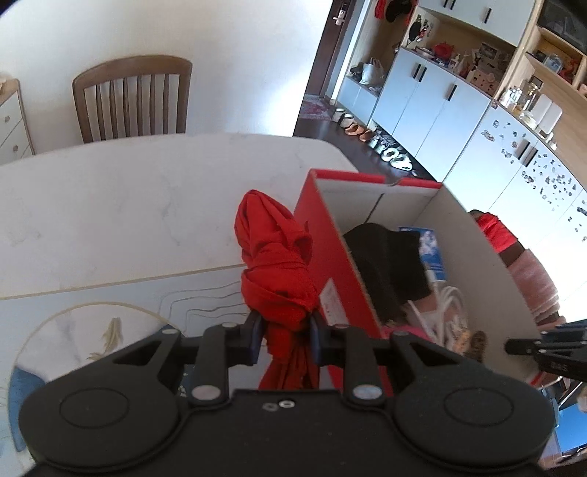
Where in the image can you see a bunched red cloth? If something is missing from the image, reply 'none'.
x=273, y=252
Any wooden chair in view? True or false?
true
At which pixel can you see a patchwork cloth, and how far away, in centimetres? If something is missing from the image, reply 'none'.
none
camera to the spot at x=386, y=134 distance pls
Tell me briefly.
The camera sees the spot at x=386, y=134 at a depth of 222.8 centimetres.
